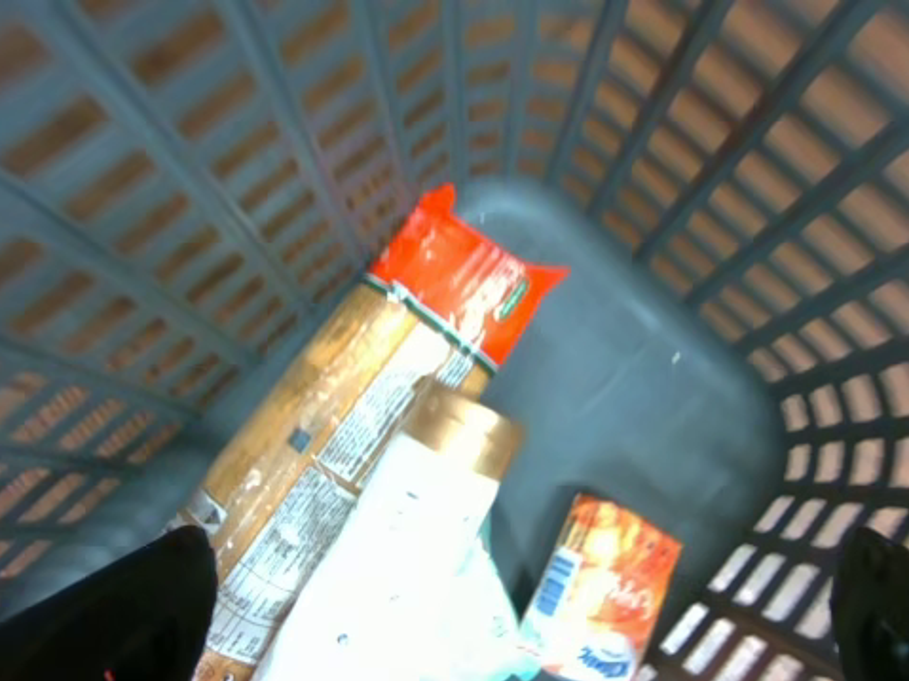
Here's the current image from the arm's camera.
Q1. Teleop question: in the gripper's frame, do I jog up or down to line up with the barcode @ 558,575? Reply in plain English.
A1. To aim directly at the barcode @ 558,575, the end effector must shift, in its own frame, down.

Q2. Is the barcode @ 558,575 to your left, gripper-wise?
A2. nope

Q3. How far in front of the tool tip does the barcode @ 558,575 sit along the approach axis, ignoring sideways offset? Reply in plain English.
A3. The remaining forward travel before the fingers are even with the barcode @ 558,575 is 127 mm.

